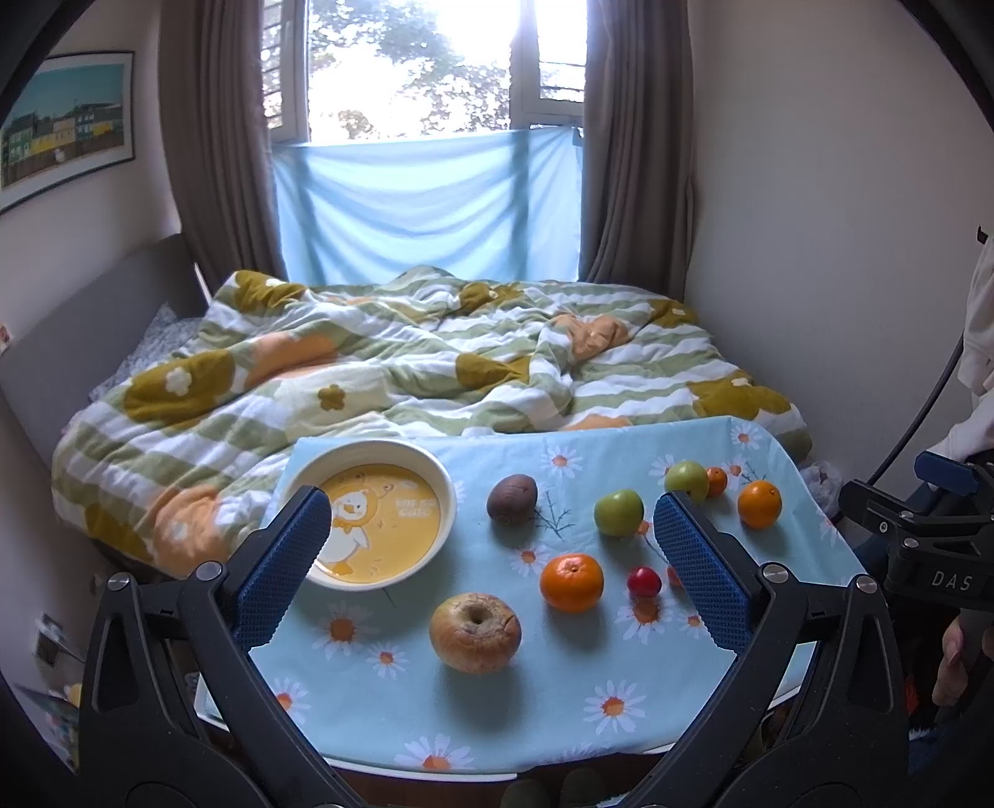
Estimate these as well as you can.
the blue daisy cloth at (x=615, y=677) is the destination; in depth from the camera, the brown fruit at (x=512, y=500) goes closer
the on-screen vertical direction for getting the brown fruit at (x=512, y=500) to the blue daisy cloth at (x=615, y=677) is down
